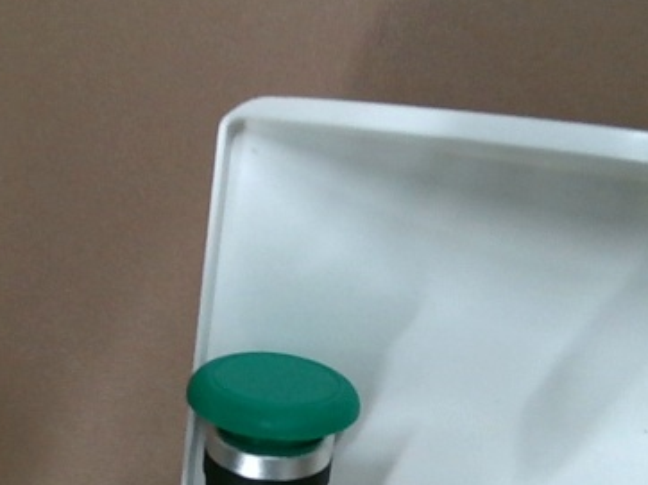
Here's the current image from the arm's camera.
Q1. Work out whether the button at pixel (264, 464) or the point at (199, 229) is the more distant one. Answer in JSON.
A1. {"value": "point at (199, 229)"}

Q2. Report the depth value at the point at (451, 297). Give it in metres. Roughly is fine. Answer in JSON.
A2. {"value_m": 0.17}

Q3. Find the depth of the point at (392, 326). Give it in metres. Roughly is fine. Answer in JSON.
A3. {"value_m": 0.17}

